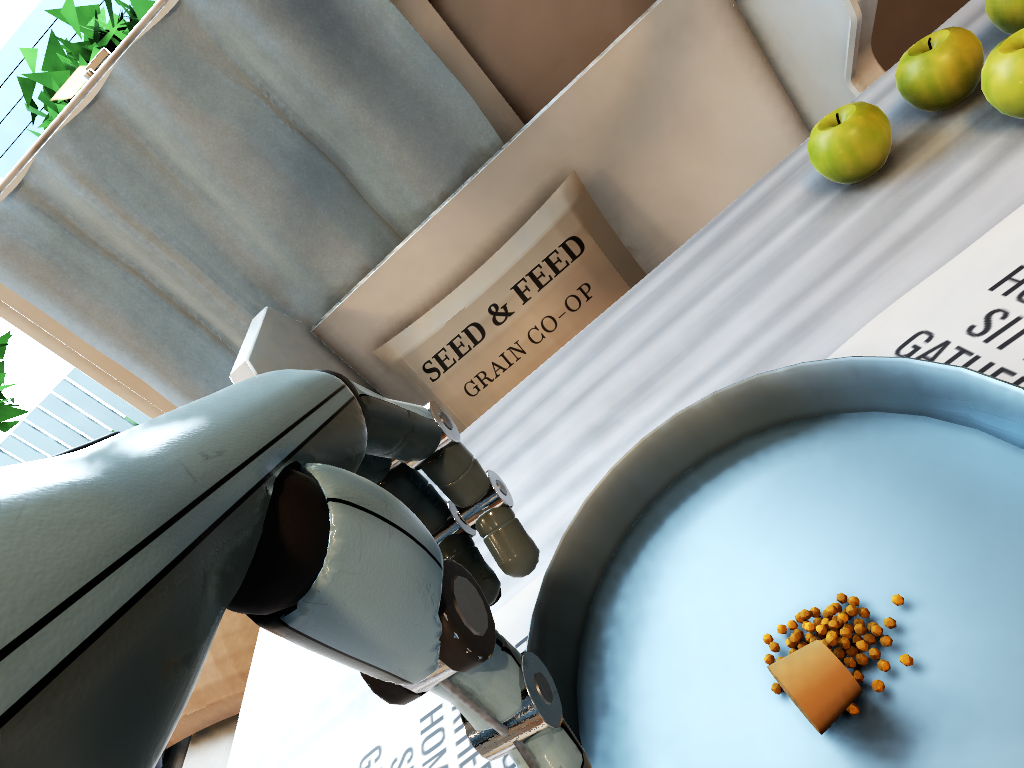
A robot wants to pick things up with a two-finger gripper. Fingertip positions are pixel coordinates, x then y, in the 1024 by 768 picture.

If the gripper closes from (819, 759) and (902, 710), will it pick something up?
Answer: No

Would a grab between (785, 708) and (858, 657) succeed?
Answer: Yes

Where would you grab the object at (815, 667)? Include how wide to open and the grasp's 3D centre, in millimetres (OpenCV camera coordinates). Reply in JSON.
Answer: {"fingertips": [[788, 720], [868, 659]], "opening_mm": 53, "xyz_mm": [166, 160, 325]}

